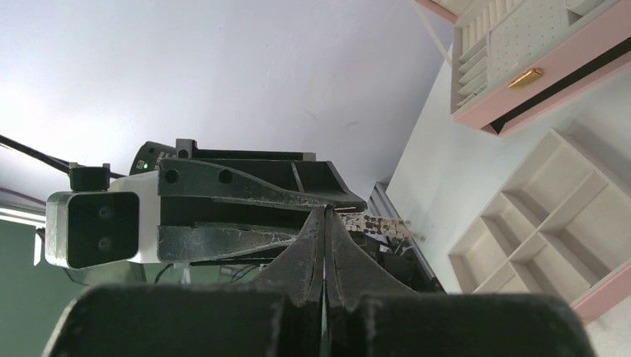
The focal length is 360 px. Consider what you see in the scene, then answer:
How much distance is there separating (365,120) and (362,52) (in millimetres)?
153

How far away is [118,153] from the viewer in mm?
804

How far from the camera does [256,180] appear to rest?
0.19 m

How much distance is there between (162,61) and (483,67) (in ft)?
1.99

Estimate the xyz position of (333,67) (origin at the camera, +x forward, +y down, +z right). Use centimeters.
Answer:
(76.6, -24.0, 3.9)

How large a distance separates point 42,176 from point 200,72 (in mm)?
439

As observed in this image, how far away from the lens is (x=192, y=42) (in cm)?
72.1

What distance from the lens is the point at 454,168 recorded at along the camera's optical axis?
0.59 m

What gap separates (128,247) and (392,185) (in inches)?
25.91

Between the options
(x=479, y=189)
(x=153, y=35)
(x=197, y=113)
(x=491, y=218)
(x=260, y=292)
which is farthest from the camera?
(x=197, y=113)

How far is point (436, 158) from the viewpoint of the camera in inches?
25.61

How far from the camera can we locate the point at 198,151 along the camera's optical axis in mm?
229

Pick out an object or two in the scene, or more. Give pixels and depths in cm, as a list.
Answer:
- beige six-compartment tray [553,218]: 34.8 cm
- open pink box [546,54]: 34.5 cm

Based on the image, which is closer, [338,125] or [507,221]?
[507,221]

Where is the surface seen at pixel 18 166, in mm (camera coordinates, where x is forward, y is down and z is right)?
(795, -27, -650)

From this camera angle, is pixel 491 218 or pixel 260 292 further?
pixel 491 218

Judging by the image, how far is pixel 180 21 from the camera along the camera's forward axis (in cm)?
70.2

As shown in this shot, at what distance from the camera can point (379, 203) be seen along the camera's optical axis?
0.84 metres
